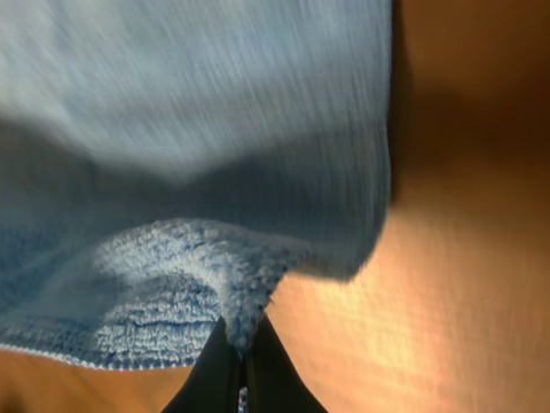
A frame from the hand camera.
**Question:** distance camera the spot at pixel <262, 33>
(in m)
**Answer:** About 0.124 m

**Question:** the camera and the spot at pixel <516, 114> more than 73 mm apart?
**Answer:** Yes

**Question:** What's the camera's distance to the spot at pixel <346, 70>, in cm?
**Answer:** About 11.6 cm

